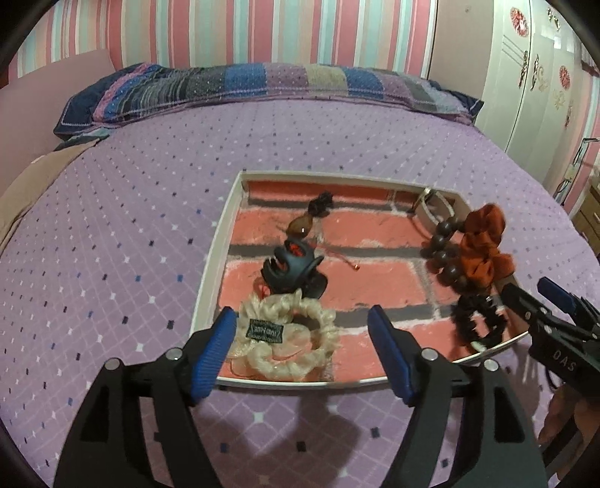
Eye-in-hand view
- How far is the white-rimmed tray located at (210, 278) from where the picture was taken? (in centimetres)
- Its depth is about 18.2 centimetres.
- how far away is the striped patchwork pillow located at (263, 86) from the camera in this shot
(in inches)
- It's 28.8 inches away.
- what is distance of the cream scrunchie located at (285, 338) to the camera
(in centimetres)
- Somewhere near 16.4 centimetres.
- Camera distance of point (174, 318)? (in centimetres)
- Depth: 17.9 centimetres.
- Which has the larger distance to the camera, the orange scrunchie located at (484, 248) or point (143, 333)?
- The orange scrunchie located at (484, 248), by depth.
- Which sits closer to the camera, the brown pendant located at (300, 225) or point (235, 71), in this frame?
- the brown pendant located at (300, 225)
